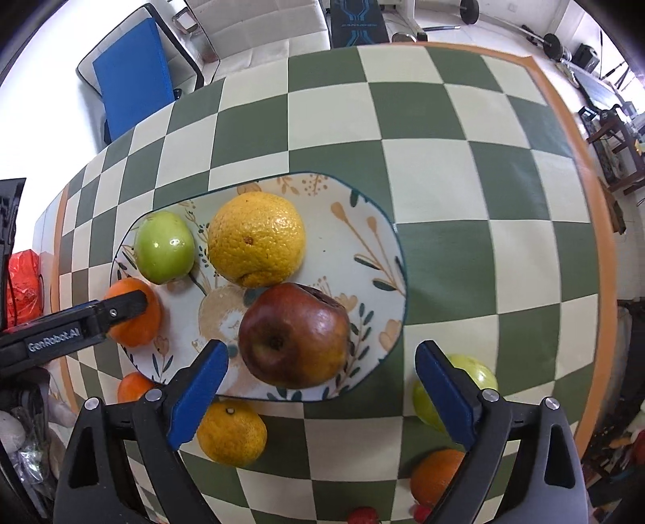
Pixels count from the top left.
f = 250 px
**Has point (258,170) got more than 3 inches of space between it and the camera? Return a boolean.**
true

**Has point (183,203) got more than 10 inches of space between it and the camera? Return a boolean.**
false

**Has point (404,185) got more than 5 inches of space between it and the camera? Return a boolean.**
true

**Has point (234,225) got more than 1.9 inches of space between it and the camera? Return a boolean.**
true

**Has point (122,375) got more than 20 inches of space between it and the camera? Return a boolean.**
false

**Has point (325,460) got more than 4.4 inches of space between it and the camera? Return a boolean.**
true

